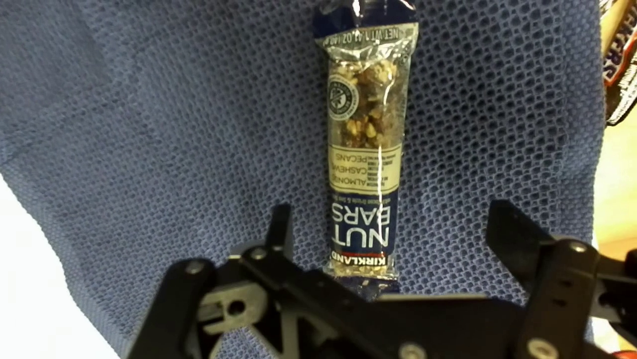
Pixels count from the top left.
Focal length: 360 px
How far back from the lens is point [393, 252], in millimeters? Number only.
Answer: 205
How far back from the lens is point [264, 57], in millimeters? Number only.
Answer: 182
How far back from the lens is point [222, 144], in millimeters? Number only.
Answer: 206
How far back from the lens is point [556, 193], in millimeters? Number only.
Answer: 180
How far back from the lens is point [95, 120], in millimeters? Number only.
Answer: 216
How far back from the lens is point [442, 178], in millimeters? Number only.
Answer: 190
